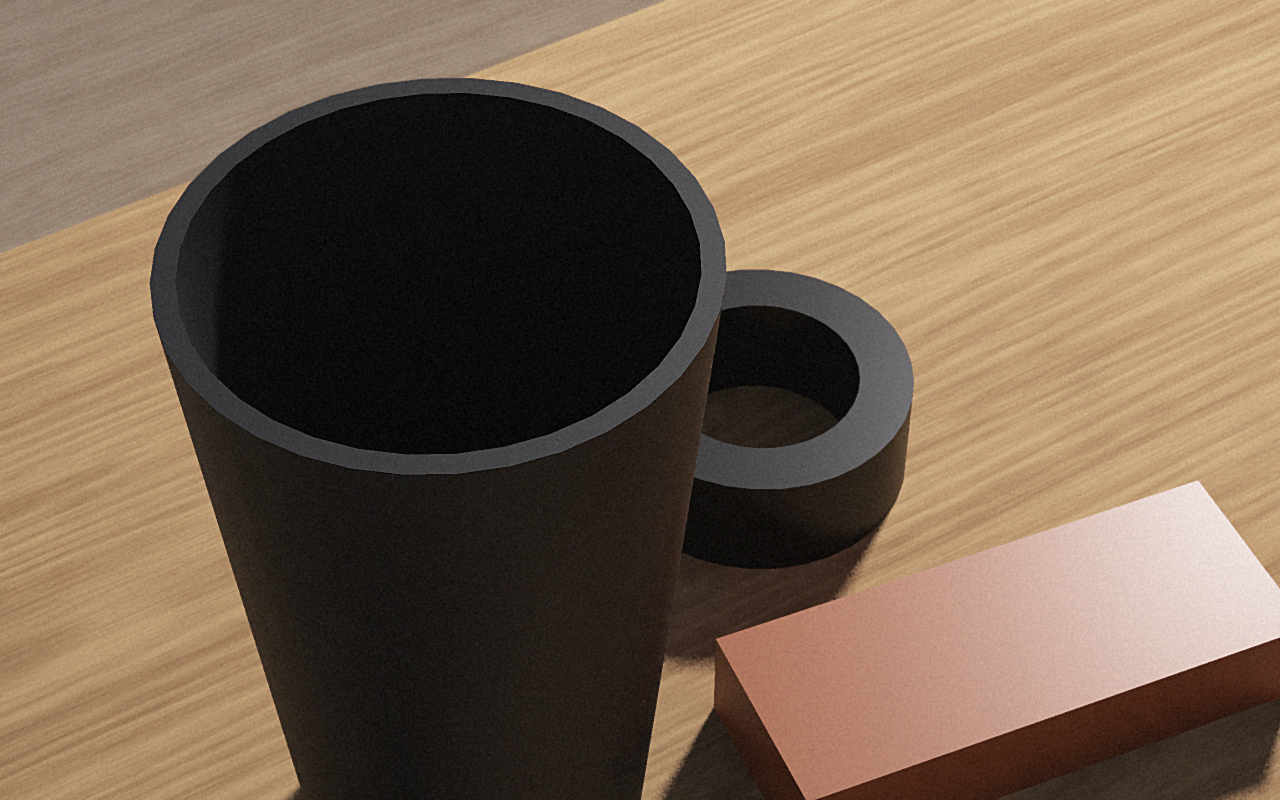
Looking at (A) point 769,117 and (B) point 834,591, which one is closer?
(B) point 834,591

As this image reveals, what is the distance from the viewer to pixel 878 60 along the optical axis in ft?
1.726

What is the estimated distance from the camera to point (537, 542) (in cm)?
31.8

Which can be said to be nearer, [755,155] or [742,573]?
[742,573]

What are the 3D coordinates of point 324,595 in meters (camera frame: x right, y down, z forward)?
(-0.037, 0.023, 0.327)

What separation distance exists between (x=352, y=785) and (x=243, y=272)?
7.0 cm

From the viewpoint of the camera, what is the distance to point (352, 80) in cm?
179.9

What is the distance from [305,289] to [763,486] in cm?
9.5

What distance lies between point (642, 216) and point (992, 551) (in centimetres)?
10.1

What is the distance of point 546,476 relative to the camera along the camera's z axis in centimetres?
30.8

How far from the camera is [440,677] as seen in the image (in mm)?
336

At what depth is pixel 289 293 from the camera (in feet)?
1.172

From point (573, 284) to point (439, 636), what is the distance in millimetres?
57

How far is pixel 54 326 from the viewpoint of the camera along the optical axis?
476 mm

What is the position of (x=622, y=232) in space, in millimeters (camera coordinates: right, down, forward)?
(-2, -21, 351)

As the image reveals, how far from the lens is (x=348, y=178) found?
353 mm

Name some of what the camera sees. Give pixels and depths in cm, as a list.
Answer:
- cup (449,340): 37.5 cm

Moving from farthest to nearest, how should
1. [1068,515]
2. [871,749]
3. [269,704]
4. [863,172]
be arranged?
[863,172]
[1068,515]
[269,704]
[871,749]
